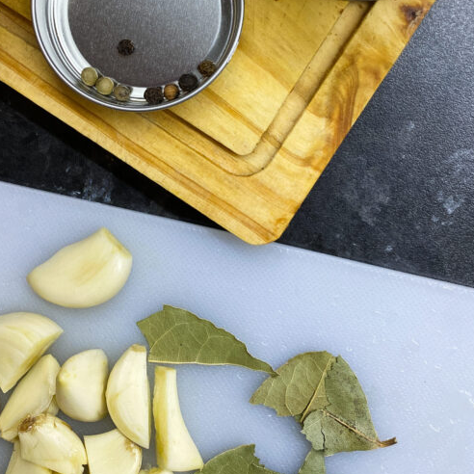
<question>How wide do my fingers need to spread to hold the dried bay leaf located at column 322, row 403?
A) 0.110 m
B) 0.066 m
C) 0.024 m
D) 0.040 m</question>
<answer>C</answer>
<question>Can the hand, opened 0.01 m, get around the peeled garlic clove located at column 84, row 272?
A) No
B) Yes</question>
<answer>A</answer>
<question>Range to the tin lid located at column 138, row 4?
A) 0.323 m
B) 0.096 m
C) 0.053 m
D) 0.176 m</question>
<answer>A</answer>
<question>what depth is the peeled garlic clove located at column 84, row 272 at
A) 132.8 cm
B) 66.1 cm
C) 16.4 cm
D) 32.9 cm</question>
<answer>D</answer>
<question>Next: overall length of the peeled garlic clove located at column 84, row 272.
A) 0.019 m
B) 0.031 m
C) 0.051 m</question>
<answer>B</answer>
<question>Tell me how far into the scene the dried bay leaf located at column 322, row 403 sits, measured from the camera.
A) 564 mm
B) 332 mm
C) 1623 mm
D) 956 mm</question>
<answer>B</answer>
